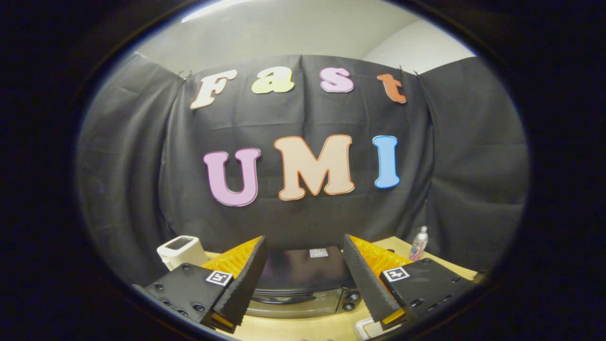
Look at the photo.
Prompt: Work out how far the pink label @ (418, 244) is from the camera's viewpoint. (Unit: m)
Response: 0.451 m

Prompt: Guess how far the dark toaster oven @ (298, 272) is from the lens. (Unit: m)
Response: 0.309 m

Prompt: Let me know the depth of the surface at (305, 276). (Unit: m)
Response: 0.290 m

